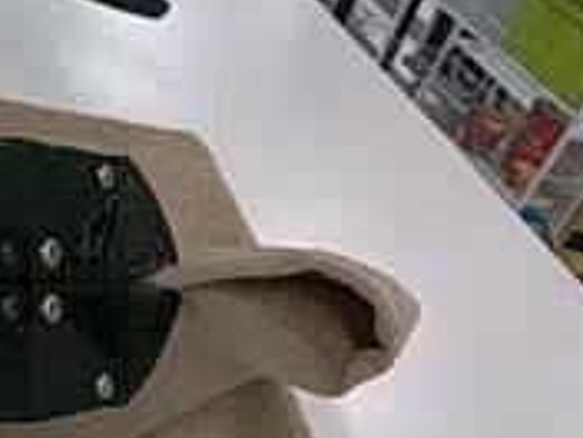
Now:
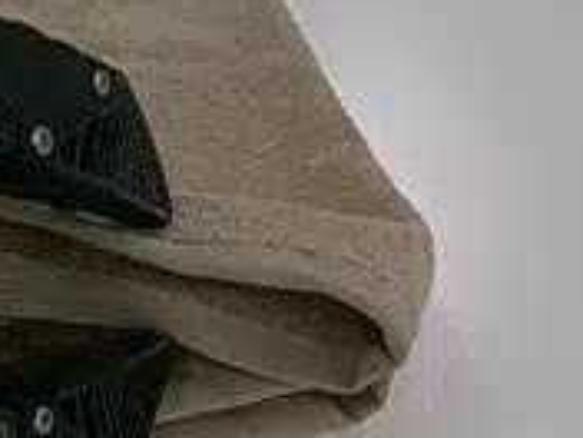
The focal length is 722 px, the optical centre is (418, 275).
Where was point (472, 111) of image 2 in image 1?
[438, 374]
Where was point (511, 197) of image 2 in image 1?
out of view
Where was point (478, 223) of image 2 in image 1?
out of view
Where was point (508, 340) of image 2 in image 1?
out of view
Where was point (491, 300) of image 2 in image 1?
out of view
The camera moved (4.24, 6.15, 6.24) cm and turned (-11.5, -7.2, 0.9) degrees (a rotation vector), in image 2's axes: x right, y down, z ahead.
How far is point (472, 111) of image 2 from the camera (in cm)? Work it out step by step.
Match in image 1: (438, 374)
Lens distortion: small
With the camera's turn undone = (438, 374) rotated by (11.5, 7.2, -0.9) degrees = (530, 227)
Parallax in y = 227 - 111 = 116 px
Pixels from centre = 227 - 275 = -48 px
Depth = (focal length * move down - pixels from centre * move ahead) / parallax = (722 * 6.15 - (-48) * 6.24) / 116 = (4440.3 - (-299.52)) / 116 = 4739.82 / 116 = 40.9 cm
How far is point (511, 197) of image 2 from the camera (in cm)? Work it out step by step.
Match in image 1: out of view, so can't triangulate
Depth ≈ 36.7 cm
